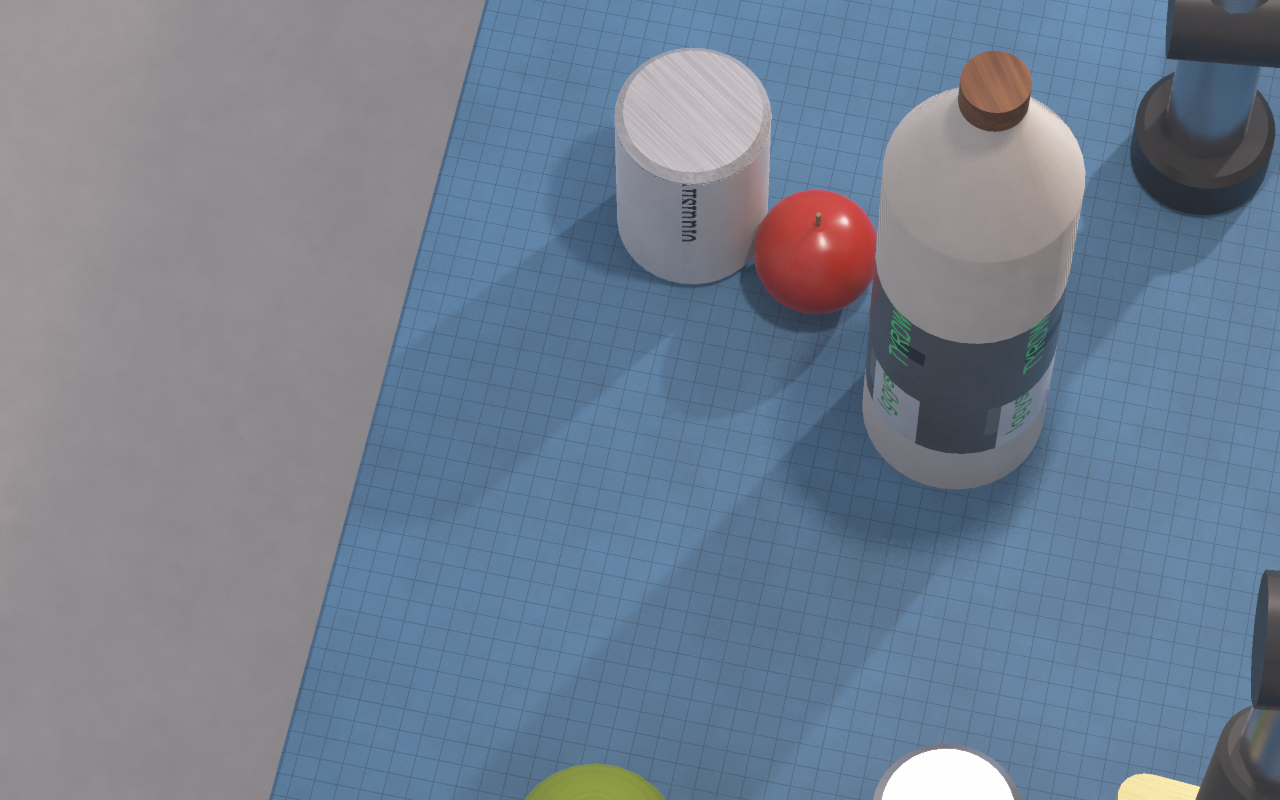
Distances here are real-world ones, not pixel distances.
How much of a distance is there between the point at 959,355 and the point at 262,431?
1268 mm

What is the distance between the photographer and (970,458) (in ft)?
6.570

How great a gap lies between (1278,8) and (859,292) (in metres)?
0.246

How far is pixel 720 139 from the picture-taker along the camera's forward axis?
199.2 centimetres

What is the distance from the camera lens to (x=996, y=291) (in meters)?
1.849

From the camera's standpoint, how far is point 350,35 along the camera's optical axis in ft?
10.655

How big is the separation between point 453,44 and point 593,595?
50.83 inches

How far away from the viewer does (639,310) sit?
2.077 m

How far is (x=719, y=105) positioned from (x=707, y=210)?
0.166 feet

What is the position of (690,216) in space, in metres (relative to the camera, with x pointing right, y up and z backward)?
(0.024, 0.087, -2.015)

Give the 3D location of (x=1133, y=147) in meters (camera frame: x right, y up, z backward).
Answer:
(0.244, 0.125, -2.095)

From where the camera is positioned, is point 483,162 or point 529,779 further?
point 483,162

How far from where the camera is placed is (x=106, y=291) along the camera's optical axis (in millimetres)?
3153

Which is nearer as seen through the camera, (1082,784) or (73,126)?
(1082,784)

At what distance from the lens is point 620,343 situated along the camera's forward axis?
2.069 m

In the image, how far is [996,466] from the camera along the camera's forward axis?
2020 mm

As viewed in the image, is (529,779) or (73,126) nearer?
(529,779)
